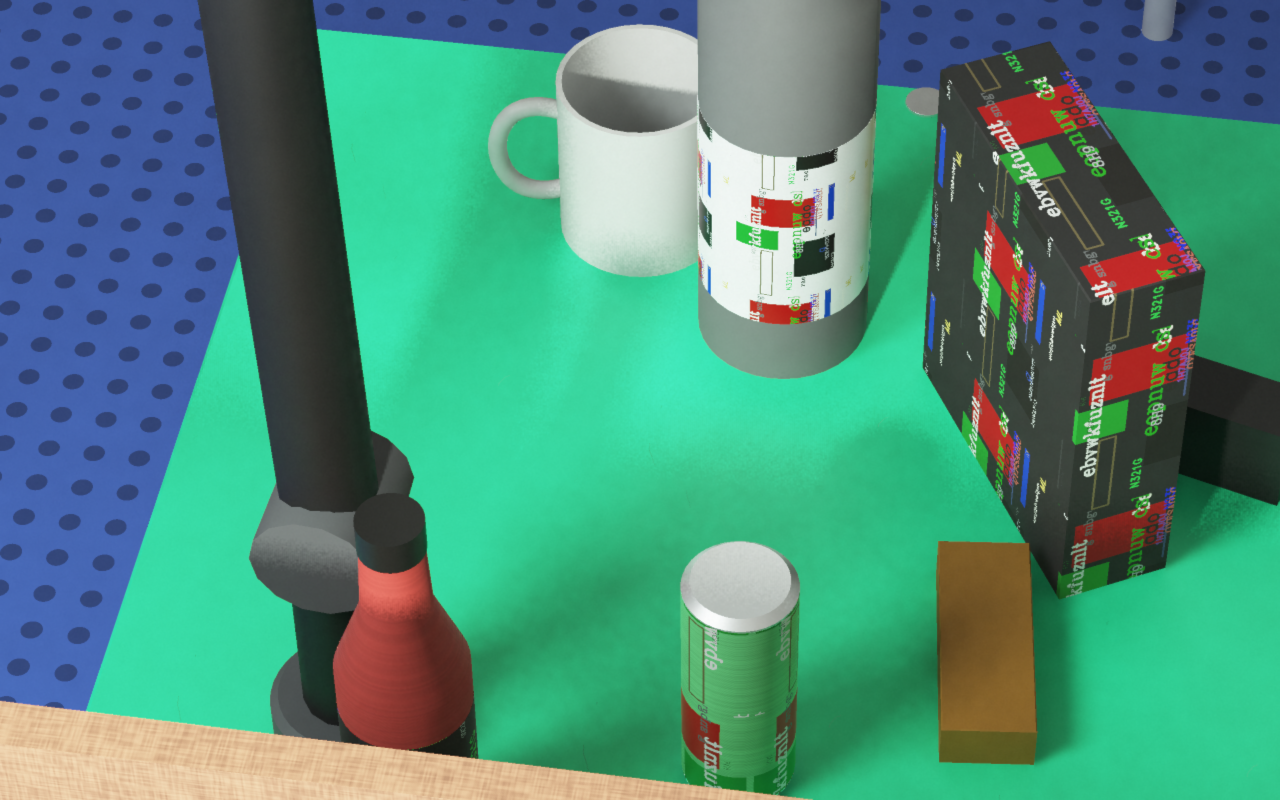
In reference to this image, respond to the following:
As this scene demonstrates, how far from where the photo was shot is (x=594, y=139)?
6.367 ft

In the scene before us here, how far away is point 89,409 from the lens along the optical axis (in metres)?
3.141

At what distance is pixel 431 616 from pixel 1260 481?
480 mm

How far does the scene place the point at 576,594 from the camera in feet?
6.077

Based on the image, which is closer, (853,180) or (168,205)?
(853,180)

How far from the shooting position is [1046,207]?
173.8 cm

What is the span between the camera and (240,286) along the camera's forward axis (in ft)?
6.566

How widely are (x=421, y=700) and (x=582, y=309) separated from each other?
40.9 centimetres

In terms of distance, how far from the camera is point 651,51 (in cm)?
199.8

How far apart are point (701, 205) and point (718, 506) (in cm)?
15.1

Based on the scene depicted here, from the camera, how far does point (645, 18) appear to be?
3471 mm

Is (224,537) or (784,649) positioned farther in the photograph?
(224,537)

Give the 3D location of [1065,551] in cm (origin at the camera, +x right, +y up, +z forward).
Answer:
(20.4, -7.3, 182.0)

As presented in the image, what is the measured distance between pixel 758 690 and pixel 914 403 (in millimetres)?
286

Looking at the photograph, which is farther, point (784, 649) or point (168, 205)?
point (168, 205)

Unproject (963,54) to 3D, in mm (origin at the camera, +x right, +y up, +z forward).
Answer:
(292, 312, 3431)

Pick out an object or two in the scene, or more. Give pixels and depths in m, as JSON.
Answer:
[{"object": "block", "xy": [985, 653], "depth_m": 1.791}, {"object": "box", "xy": [1059, 317], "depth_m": 1.740}]

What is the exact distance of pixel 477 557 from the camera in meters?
1.869
